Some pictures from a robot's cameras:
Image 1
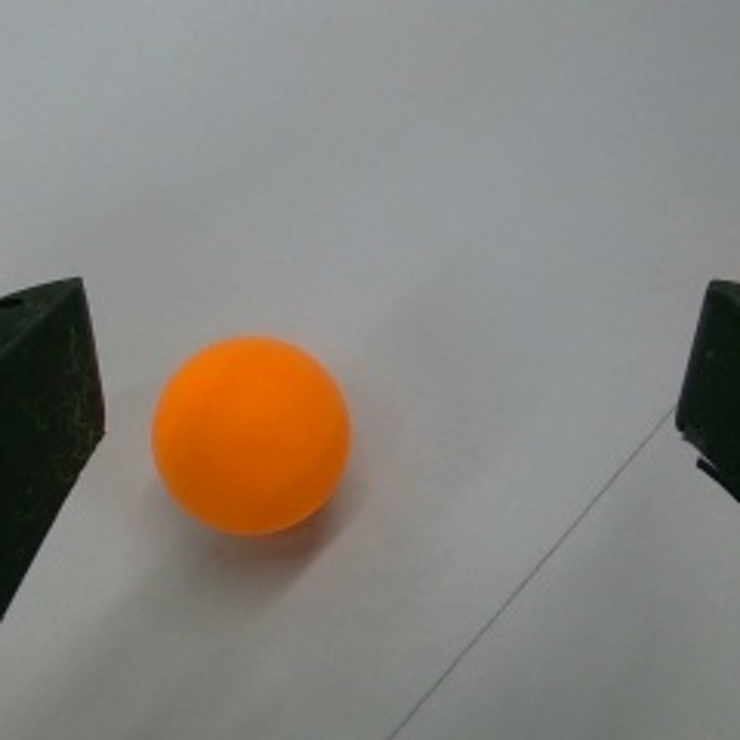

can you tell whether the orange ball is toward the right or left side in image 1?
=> Left.
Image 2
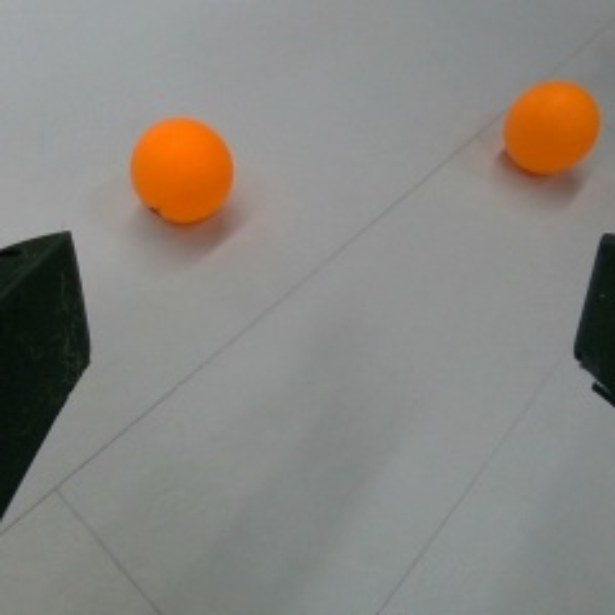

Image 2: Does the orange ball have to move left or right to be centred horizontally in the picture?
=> Right.
